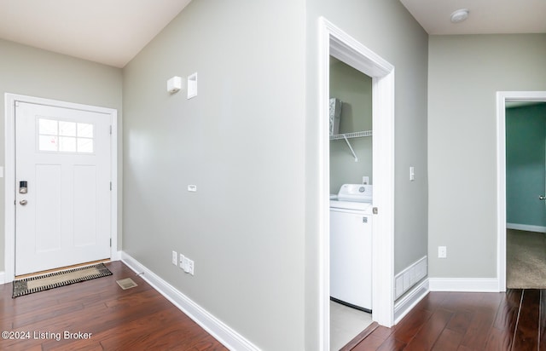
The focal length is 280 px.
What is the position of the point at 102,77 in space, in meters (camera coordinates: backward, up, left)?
(-3.59, 1.26, 2.19)

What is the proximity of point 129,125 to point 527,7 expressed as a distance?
13.7ft

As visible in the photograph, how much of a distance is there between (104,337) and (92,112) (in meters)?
2.70

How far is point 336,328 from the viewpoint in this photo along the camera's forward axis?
2068mm

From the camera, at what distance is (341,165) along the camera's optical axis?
322 centimetres

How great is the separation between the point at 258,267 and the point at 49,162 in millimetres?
2993

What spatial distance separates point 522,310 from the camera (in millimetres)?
2326

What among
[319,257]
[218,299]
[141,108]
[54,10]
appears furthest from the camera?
[141,108]

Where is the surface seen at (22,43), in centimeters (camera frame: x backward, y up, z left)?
(-304, 144, 273)

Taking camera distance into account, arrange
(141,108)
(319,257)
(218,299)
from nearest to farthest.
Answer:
(319,257)
(218,299)
(141,108)

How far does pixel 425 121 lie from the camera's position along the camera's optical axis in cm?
276

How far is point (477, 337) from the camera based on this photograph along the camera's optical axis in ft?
6.34

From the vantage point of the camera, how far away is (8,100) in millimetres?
2945

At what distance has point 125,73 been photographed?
3631 millimetres

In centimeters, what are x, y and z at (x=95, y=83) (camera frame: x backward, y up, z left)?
(-353, 117, 224)

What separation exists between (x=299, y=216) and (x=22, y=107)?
3.42 meters

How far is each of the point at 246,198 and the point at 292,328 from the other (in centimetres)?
78

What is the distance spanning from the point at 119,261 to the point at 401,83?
3846 mm

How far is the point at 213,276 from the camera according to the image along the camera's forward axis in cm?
207

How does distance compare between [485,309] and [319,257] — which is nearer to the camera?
[319,257]

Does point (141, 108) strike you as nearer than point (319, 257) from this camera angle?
No

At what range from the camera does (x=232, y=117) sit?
6.24 feet

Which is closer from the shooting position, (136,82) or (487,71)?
(487,71)
